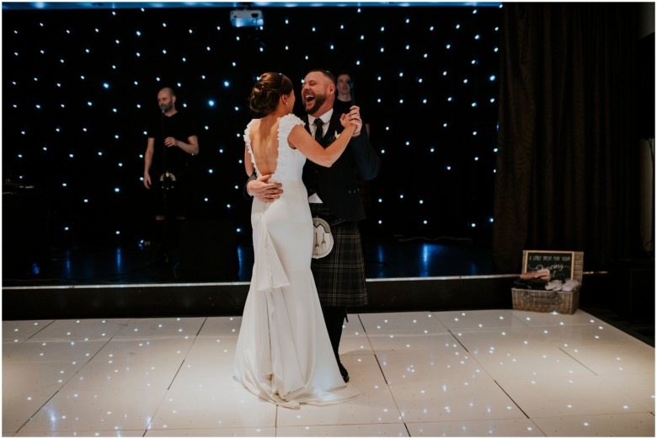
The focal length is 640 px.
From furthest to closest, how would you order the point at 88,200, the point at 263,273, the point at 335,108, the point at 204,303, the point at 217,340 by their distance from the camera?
the point at 88,200 > the point at 335,108 > the point at 204,303 > the point at 217,340 > the point at 263,273

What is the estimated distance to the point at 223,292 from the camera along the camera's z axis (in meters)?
4.43

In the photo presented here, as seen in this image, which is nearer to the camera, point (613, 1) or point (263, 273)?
point (263, 273)

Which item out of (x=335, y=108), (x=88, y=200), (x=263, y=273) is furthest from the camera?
(x=88, y=200)

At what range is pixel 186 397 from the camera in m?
2.81

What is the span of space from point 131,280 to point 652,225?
3920 mm

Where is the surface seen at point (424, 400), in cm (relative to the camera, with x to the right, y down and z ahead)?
(42, 78, 275)

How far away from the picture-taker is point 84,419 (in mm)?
2590

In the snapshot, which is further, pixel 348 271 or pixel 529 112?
pixel 529 112

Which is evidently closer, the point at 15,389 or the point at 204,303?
the point at 15,389

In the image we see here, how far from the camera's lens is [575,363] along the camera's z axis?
3.24m

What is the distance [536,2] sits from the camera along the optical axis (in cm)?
447

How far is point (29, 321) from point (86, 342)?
80cm

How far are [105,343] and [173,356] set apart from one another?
54cm

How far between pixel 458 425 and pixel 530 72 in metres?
2.92

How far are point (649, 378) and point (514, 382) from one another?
646mm

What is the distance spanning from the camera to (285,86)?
108 inches

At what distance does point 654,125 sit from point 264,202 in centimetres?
280

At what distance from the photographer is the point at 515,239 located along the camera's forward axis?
4.67 m

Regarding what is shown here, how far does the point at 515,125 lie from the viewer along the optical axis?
4.58 meters

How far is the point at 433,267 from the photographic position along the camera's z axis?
5129mm

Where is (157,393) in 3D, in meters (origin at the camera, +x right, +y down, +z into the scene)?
(-0.77, 0.79, 2.86)

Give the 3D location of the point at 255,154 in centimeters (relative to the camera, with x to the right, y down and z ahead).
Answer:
(-32, -29, 283)
